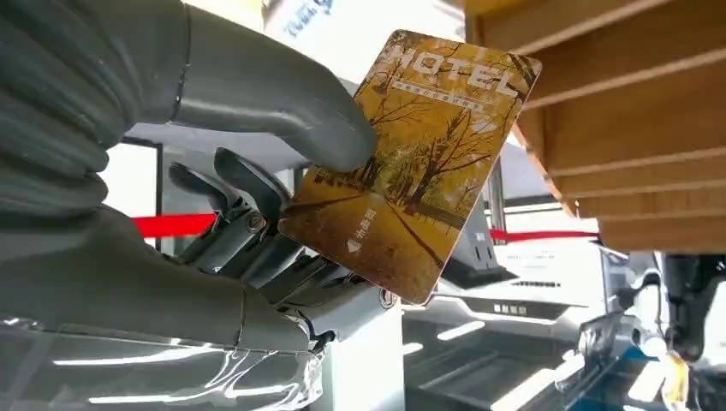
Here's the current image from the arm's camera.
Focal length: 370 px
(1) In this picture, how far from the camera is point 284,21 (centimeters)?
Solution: about 18.6 cm
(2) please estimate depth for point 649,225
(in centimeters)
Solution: about 21.9 cm
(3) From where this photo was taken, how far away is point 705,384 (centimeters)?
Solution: about 162.0 cm
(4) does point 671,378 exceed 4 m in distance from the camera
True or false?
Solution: false
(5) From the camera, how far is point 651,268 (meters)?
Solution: about 1.590 m
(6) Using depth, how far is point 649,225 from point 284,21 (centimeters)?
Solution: about 23.8 cm
